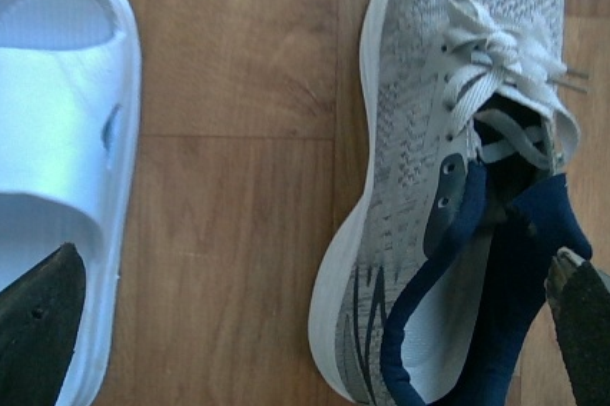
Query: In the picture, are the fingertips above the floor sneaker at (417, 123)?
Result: No.
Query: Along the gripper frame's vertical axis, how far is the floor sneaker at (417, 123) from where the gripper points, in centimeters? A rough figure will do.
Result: Down 4 centimeters.
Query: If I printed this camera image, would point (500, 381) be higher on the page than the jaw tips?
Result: No.
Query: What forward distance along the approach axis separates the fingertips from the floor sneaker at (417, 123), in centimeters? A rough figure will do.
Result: 14 centimeters.
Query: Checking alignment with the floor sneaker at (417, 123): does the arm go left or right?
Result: Right.
